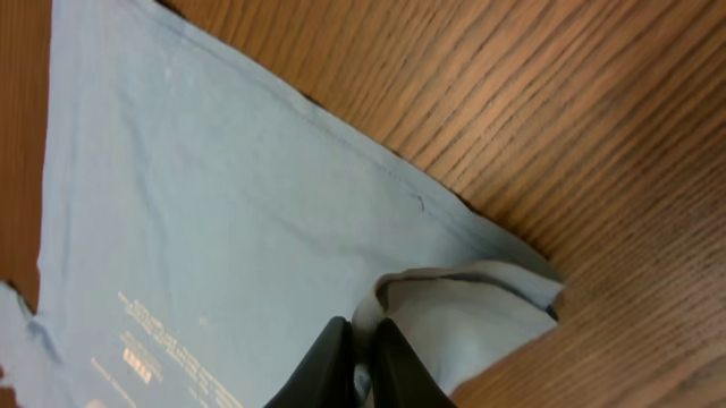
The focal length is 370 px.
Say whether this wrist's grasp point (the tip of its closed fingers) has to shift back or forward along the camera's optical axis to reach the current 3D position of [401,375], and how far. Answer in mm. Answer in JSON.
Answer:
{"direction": "back", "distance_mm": 33}

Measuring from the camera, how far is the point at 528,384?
180 millimetres

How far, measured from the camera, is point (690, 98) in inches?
5.09

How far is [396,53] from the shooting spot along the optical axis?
0.572ft

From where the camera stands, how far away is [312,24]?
191 mm

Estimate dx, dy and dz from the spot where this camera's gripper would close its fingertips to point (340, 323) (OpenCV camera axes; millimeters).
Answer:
(-4, -6, -9)

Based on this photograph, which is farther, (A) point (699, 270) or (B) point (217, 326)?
(B) point (217, 326)

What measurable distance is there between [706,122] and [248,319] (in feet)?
0.880

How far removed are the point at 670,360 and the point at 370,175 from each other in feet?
0.500

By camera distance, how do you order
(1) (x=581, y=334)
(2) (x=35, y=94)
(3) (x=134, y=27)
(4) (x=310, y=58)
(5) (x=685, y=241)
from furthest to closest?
(2) (x=35, y=94)
(3) (x=134, y=27)
(4) (x=310, y=58)
(1) (x=581, y=334)
(5) (x=685, y=241)

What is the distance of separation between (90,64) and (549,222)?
34.3 cm

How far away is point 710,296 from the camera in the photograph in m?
0.139

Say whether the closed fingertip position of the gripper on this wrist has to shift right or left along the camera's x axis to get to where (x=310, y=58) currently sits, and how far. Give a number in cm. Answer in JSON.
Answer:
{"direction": "left", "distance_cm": 2.6}

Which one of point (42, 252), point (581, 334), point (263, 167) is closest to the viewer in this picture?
point (581, 334)

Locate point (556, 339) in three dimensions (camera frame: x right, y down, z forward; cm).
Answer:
(9.1, 6.3, 16.9)

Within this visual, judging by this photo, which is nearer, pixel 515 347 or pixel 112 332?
pixel 515 347

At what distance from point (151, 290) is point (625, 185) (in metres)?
0.344

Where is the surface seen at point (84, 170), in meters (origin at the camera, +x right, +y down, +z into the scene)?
(-0.246, -0.029, 0.326)

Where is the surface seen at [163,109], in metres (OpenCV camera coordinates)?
(-0.138, -0.066, 0.258)

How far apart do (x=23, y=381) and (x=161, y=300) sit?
16.06 inches

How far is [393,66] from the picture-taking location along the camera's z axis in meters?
0.176

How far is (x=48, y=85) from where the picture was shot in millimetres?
324

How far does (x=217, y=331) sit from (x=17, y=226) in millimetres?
320

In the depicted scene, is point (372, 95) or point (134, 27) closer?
point (372, 95)

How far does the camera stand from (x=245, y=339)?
10.70 inches

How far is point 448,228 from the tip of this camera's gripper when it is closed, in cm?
9.9

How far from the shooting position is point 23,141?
36.8 cm
